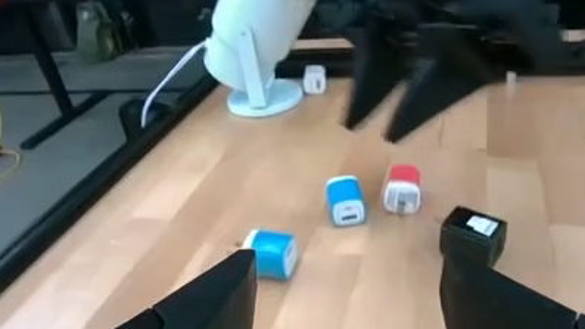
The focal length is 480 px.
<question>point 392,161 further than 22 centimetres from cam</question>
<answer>Yes</answer>
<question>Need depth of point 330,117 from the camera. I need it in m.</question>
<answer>0.600 metres</answer>
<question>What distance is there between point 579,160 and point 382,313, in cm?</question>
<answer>26.5 centimetres</answer>
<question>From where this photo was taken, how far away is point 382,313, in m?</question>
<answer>0.326 metres</answer>
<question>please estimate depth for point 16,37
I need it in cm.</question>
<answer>380.6 centimetres</answer>
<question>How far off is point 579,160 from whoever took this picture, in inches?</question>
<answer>17.5 inches</answer>
